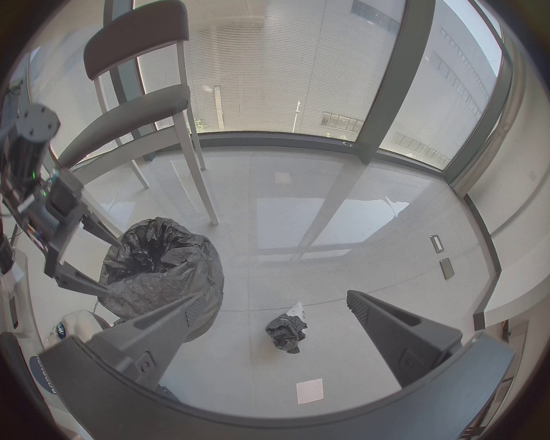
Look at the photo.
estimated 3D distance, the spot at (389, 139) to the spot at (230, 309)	147.9 centimeters
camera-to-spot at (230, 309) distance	41.4 centimeters
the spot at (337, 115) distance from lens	80.6 centimeters
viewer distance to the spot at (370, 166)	92.5 centimeters
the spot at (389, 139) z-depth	90.9 centimeters
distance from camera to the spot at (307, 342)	37.3 centimeters
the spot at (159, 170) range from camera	71.8 centimeters
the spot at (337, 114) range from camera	79.9 centimeters
